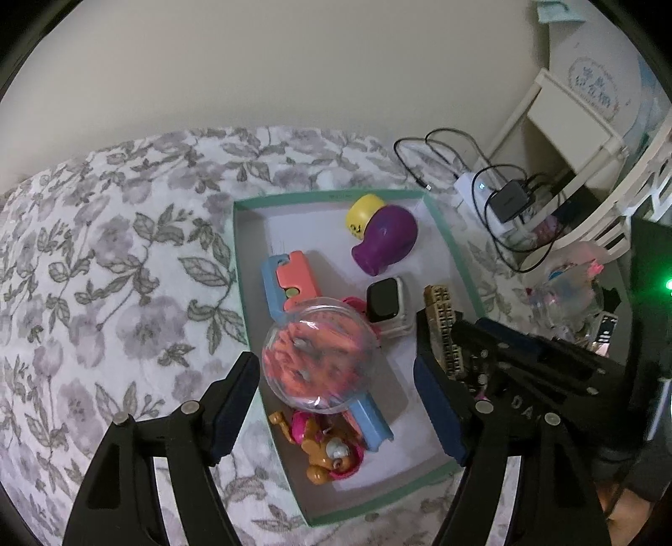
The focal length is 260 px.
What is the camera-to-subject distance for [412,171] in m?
0.35

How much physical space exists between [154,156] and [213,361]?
30.2 cm

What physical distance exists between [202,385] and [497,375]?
0.671 ft

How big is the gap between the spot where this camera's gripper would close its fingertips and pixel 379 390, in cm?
10.4

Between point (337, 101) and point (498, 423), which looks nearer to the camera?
point (498, 423)

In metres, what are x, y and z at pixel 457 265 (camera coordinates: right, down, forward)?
(0.138, -0.027, 0.268)

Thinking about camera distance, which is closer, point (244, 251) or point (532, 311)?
point (244, 251)

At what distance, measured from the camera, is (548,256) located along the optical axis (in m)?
0.33

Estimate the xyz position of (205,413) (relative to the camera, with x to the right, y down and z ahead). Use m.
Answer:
(-0.042, 0.041, 0.069)

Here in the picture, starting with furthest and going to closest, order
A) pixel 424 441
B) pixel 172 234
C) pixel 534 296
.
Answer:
pixel 534 296, pixel 172 234, pixel 424 441

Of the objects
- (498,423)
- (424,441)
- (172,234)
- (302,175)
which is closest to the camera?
(498,423)

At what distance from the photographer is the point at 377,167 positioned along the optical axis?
337 mm

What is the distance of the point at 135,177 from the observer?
24.3 cm

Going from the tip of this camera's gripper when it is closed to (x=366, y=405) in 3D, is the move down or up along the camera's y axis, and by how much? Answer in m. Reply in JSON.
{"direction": "down", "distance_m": 0.046}

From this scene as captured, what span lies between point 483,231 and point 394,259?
0.680ft

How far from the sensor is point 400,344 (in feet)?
0.76

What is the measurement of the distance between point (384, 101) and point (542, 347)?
1.388 ft

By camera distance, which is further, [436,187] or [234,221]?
[436,187]

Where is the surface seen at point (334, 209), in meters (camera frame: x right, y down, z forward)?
(0.000, -0.088, 0.277)

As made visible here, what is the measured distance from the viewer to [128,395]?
0.515 feet

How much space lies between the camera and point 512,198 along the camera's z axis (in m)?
0.29

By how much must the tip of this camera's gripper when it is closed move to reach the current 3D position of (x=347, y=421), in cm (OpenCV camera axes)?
(1.0, 6.9, 5.2)

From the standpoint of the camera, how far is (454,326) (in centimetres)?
16.5

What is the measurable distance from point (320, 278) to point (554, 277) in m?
0.40

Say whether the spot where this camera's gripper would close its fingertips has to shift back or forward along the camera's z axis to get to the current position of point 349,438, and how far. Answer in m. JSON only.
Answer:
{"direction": "forward", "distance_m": 0.034}

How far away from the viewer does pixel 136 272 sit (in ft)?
0.66

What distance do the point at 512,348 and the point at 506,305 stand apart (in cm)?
21.4
